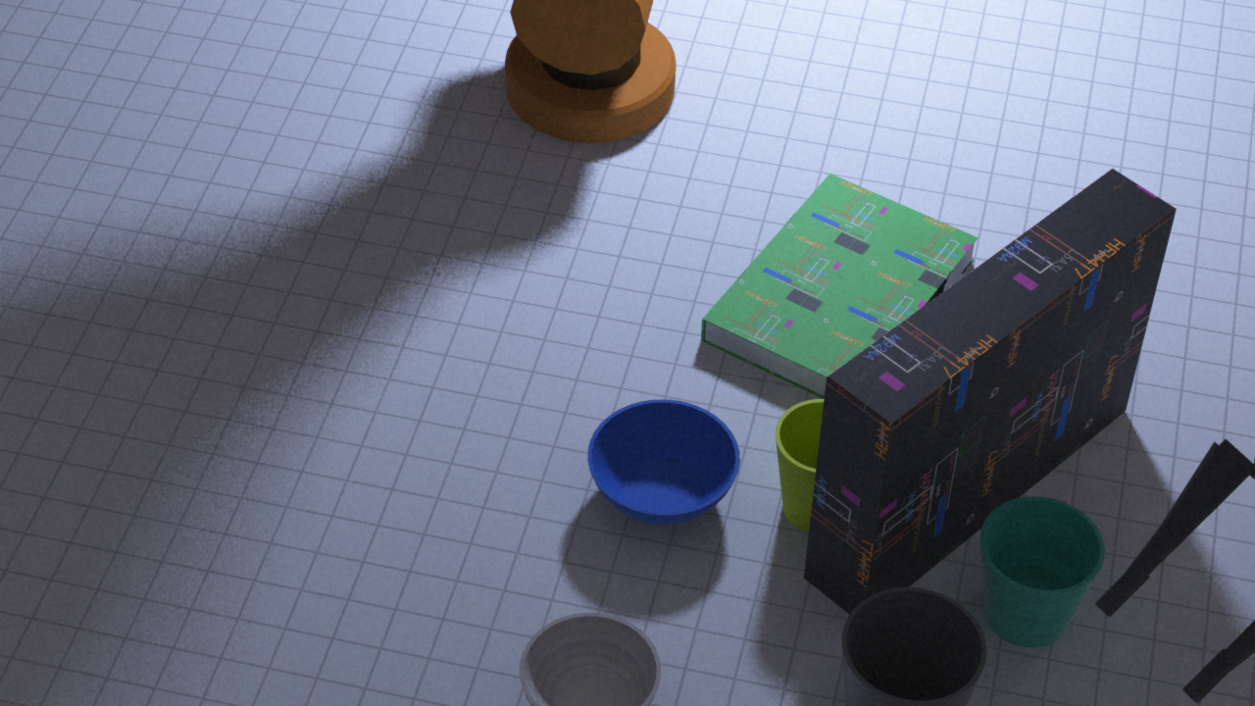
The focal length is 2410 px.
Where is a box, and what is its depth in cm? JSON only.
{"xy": [983, 390], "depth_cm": 156.6}
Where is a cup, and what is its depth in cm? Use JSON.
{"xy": [1038, 561], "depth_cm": 165.4}
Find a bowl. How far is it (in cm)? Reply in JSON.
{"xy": [663, 461], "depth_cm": 173.4}
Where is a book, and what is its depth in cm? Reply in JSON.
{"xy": [834, 283], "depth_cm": 183.2}
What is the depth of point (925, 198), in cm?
193.4
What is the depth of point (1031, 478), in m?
1.717
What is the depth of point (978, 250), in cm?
189.4
